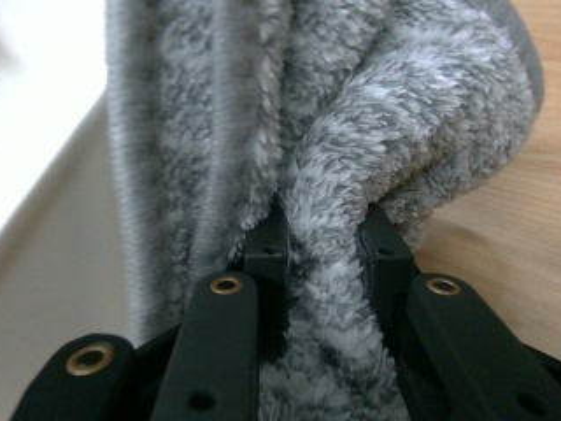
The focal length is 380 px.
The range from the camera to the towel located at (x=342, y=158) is 3.5 inches.
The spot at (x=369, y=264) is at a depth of 3.2 inches.
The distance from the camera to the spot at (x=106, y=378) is 2.1 inches.
